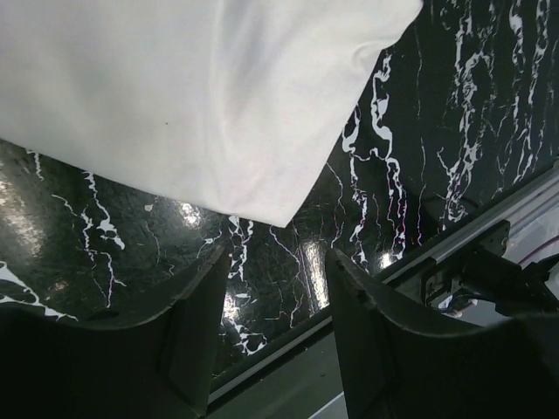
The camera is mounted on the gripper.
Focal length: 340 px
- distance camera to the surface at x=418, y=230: 43.4 cm.
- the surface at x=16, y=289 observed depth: 22.2 cm.
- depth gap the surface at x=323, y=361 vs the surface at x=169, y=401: 34.8 cm.
